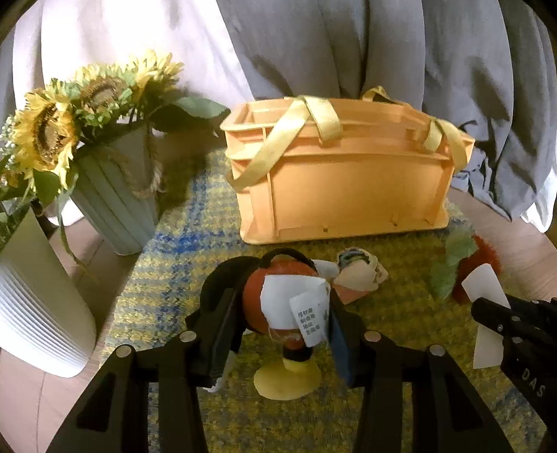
farther target (the spot at (237, 421), the spot at (274, 42)) ... The spot at (274, 42).
distance the spot at (112, 142) to the spot at (274, 42) ... 27 centimetres.
3D dist the spot at (295, 239) to the spot at (309, 400) ... 17 centimetres.
the spot at (168, 216) z distance from camera ... 32 centimetres.
the spot at (295, 239) depth from viewpoint ... 25 centimetres.
Distance (the spot at (168, 216), the spot at (275, 159)) ... 21 centimetres.
depth reading for the spot at (112, 142) ... 18 centimetres.
less depth (the spot at (275, 159) vs the spot at (309, 400)) ... The spot at (309, 400).
